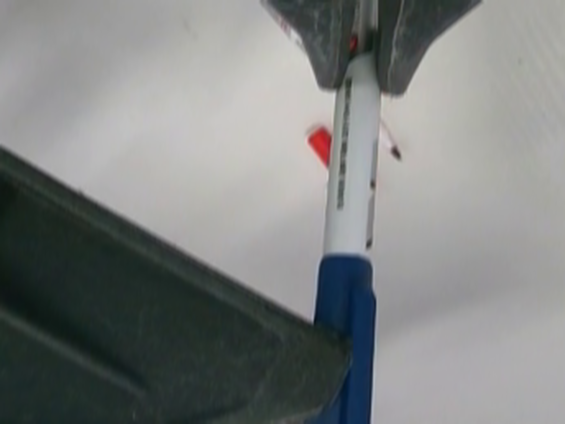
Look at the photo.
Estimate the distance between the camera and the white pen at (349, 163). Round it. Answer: 5 inches
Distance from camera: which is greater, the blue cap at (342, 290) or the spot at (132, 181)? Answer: the spot at (132, 181)
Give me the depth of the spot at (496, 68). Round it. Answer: 10 inches
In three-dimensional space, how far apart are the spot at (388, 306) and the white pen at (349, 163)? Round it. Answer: 9 inches
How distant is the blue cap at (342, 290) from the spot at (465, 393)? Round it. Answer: 11 inches
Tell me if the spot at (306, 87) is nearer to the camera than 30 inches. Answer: yep
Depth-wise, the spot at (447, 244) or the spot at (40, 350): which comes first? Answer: the spot at (40, 350)
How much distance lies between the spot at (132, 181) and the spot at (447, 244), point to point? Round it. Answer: 8 inches
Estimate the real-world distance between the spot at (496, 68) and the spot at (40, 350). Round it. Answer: 9 inches
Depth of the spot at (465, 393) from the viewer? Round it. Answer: 14 inches
